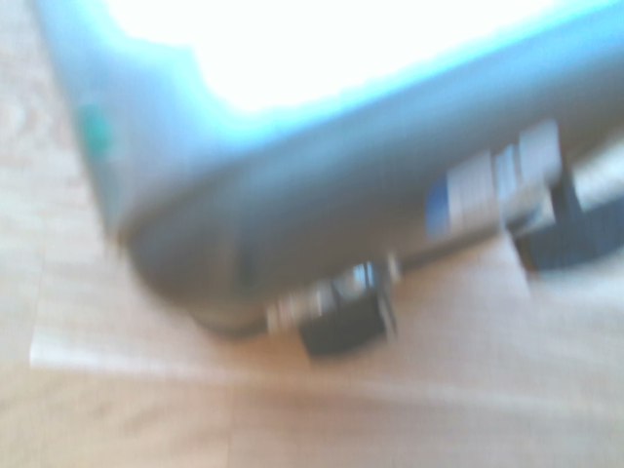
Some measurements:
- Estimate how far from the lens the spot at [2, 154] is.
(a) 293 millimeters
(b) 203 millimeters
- b
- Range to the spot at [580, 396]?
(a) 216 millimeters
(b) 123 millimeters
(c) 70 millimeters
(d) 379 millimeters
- a
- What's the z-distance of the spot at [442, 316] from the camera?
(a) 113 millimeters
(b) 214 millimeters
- b
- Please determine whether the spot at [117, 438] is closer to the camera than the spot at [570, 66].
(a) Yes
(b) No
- b
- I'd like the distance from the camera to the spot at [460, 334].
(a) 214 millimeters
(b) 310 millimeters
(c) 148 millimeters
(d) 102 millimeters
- a
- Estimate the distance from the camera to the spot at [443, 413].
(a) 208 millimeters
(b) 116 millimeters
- a
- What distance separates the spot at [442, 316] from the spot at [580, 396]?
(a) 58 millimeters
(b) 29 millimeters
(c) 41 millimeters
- a
